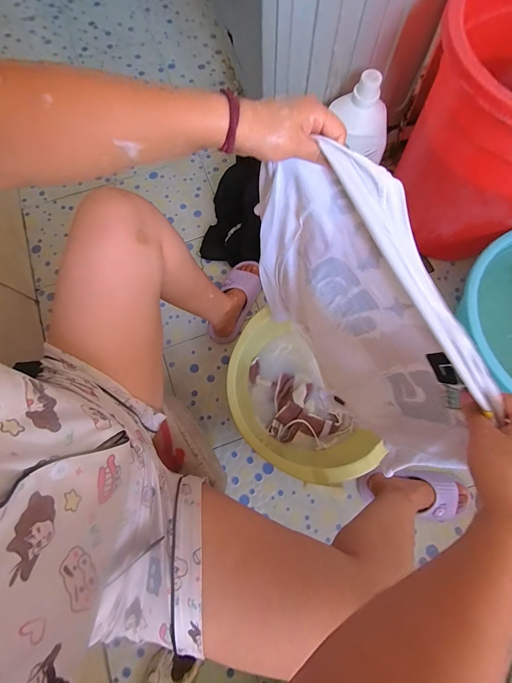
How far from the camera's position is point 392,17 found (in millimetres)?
600

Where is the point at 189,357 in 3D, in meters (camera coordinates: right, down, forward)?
(-0.186, 0.045, 0.848)

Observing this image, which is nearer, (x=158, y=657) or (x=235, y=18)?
(x=158, y=657)

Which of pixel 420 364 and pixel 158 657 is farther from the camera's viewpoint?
pixel 158 657

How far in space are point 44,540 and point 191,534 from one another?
22.2 centimetres

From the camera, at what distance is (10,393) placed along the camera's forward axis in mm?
259

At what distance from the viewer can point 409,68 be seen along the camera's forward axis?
28.06 inches

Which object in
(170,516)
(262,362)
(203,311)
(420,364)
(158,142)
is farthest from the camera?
(262,362)

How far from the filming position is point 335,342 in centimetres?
48.1

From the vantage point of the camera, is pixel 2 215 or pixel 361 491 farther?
pixel 2 215

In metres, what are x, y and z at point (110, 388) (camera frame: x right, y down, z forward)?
(-0.219, 0.071, 0.455)

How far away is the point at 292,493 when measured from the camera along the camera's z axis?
751 mm

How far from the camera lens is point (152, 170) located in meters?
0.99

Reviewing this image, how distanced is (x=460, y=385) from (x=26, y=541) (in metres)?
0.40

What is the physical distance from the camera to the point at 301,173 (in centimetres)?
31.2

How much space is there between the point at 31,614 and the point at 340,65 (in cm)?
98.6

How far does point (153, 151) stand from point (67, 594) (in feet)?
1.22

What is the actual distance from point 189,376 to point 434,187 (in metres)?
0.78

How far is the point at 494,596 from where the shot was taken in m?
0.19

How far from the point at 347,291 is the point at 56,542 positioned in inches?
15.16

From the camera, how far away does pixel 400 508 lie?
0.58 meters

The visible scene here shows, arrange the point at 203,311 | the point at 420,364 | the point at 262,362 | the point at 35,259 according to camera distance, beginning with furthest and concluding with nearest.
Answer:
the point at 35,259, the point at 262,362, the point at 203,311, the point at 420,364

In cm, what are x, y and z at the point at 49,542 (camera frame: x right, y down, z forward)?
(-15.6, 15.2, 23.0)
